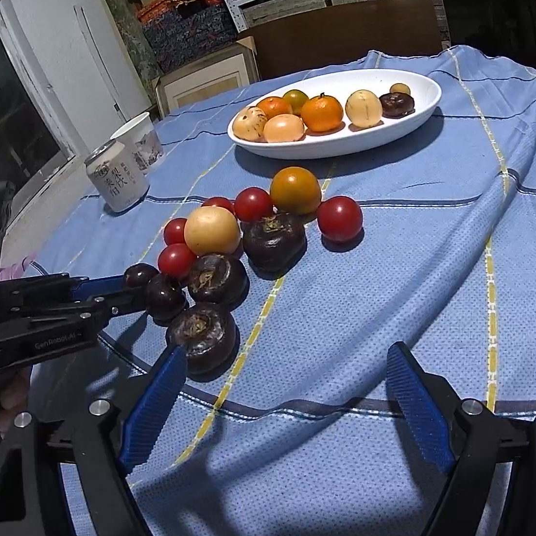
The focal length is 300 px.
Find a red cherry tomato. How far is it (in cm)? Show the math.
Pixel: (340, 219)
Endpoints: (317, 219), (362, 219)
Size in the image = 362 - 317 = 45 px
True size ≈ 2.9 cm
Depth = focal length × true size / size in the image = 300 × 2.9 / 45 = 19.3 cm
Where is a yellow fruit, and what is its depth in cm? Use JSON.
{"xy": [362, 108], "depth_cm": 26.2}
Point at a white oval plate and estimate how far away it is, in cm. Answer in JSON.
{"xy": [346, 141], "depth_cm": 22.9}
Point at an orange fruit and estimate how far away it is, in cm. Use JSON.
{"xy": [322, 112], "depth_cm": 28.3}
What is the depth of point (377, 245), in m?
0.189
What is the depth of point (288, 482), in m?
0.111
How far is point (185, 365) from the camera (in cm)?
11.2
